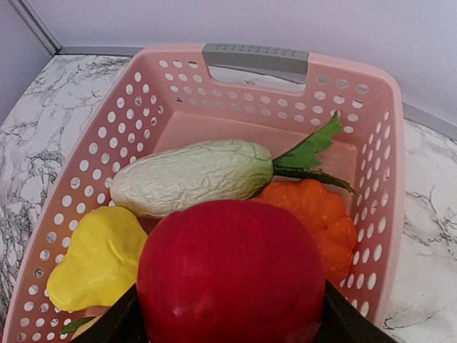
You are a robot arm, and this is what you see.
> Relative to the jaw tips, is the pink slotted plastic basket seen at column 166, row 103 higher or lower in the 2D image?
higher
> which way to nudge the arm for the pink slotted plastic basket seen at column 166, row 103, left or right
left
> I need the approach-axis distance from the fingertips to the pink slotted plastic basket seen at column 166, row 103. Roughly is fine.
18 centimeters
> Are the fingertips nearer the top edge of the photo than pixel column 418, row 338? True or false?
true
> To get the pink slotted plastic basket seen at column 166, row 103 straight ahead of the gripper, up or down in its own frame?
up
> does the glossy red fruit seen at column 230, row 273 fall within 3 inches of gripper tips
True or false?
true
